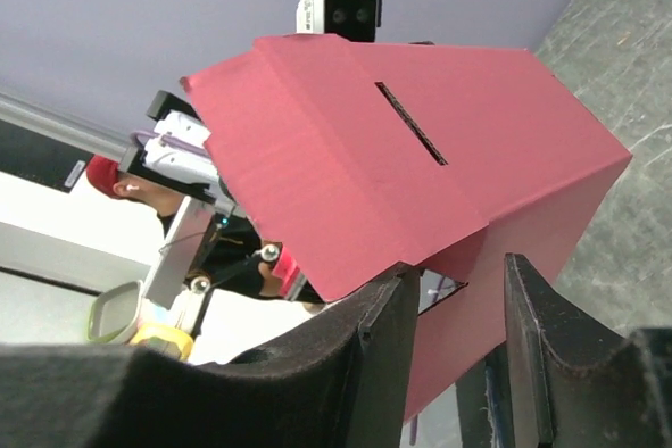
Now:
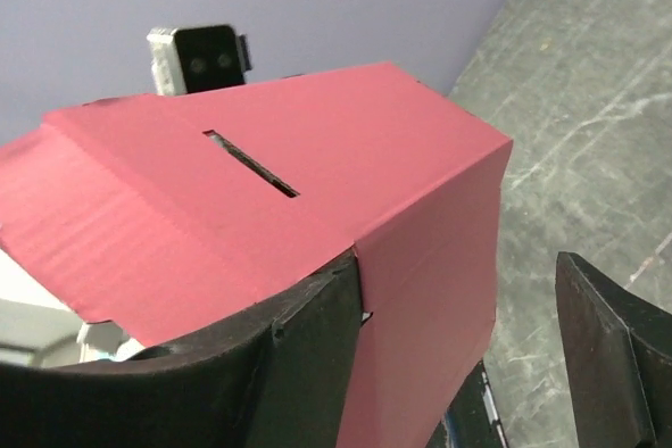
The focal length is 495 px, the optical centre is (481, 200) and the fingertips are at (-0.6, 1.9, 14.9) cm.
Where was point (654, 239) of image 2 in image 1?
out of view
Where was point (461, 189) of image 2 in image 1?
[578, 190]
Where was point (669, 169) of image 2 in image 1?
out of view
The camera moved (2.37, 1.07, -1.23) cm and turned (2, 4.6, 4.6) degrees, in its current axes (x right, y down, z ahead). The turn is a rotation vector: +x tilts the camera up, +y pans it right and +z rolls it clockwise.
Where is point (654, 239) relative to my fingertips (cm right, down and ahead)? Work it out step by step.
In image 1: out of view, so can't triangulate
Depth ≈ 34.3 cm
Right of the camera = (x − centre x) × depth ÷ focal length = (654 − 481) × 34.3 ÷ 495 = 12.0 cm
Down from the camera = (y − centre y) × depth ÷ focal length = (239 − 200) × 34.3 ÷ 495 = 2.7 cm
Offset = (right, down, depth) − fingertips = (12.0, 2.7, 34.3) − (-0.6, 1.9, 14.9) = (12.6, 0.8, 19.4) cm
Between the fingers? no
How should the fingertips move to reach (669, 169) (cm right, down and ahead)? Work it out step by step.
In image 1: out of view, so can't triangulate
Depth ≈ 35.4 cm
Right of the camera = (x − centre x) × depth ÷ focal length = (669 − 481) × 35.4 ÷ 495 = 13.4 cm
Down from the camera = (y − centre y) × depth ÷ focal length = (169 − 200) × 35.4 ÷ 495 = -2.2 cm
Offset = (right, down, depth) − fingertips = (13.4, -2.2, 35.4) − (-0.6, 1.9, 14.9) = (14.0, -4.1, 20.5) cm
Between the fingers? no
